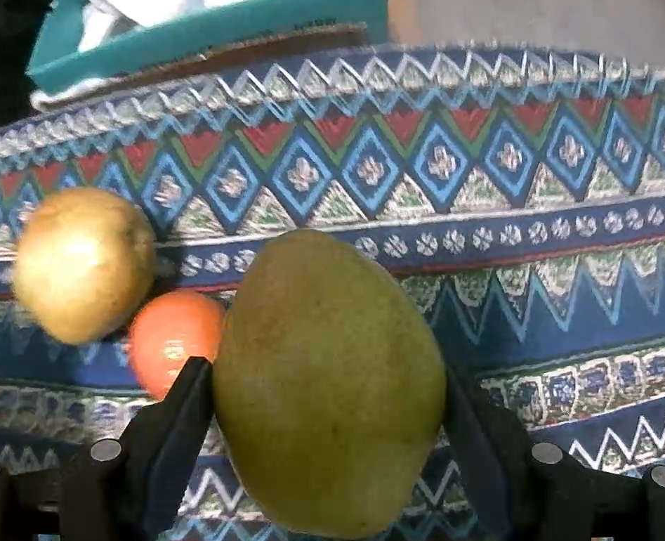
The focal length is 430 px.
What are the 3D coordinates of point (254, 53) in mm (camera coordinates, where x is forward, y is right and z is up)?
(351, -70, 195)

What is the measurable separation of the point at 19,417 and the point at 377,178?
23.5 centimetres

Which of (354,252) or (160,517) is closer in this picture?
(160,517)

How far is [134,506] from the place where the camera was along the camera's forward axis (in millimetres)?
63

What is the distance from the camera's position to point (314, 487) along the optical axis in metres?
0.091

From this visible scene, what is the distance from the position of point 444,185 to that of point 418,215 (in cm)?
2.1

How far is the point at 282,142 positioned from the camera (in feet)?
0.706

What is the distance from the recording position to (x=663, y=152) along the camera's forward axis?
186 millimetres

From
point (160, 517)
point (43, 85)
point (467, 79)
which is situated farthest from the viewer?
point (43, 85)

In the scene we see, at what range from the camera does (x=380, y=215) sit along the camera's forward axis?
0.207m

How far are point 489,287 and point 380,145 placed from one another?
0.089m

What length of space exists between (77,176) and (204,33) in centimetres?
18.3

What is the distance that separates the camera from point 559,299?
18.3cm

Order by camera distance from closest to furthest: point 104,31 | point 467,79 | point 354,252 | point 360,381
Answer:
point 360,381
point 354,252
point 467,79
point 104,31

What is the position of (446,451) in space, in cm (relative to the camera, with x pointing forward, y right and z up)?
(16.7, 4.8, -7.6)

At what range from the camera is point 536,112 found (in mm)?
204

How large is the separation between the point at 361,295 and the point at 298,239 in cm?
2.7

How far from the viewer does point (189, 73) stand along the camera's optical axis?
13.89 inches

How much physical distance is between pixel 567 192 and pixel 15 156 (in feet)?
1.104

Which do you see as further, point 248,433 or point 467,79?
point 467,79

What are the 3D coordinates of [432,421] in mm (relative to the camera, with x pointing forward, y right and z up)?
(101, 25, -37)

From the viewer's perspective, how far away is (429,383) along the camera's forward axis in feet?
0.326

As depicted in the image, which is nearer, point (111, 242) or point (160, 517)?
point (160, 517)
